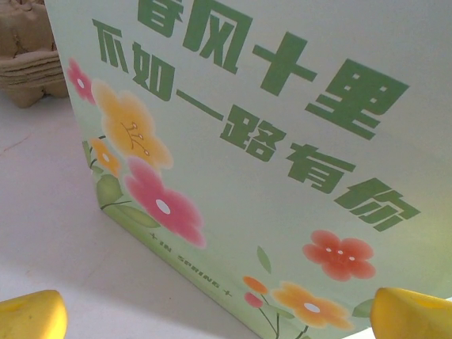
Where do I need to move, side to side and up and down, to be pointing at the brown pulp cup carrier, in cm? 23.2 cm left / 7.0 cm up.
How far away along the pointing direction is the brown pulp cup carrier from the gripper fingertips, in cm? 30.8 cm.
